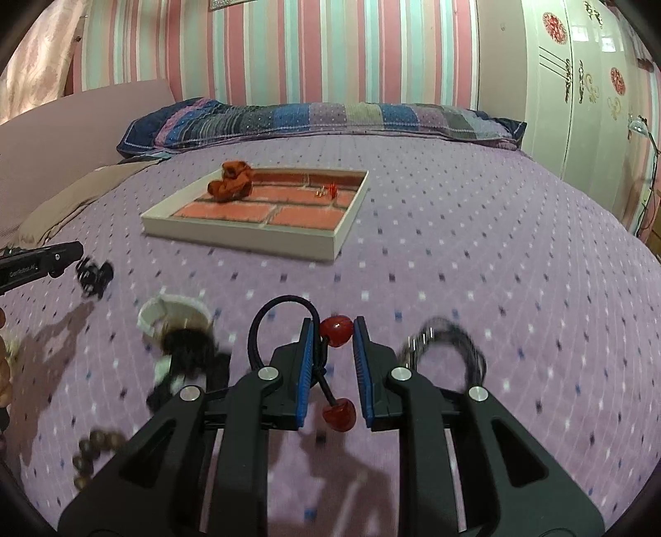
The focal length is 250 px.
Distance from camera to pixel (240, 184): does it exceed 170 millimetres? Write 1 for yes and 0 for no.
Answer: 1
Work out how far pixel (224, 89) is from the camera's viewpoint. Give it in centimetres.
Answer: The depth is 140.1 centimetres.
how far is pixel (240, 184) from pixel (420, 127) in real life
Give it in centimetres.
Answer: I'd say 94.9 centimetres.
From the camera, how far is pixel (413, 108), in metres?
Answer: 1.030 metres from the camera.
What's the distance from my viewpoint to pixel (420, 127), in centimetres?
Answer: I'd say 99.8 centimetres.
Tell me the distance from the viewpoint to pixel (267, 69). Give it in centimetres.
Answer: I'd say 133.1 centimetres.
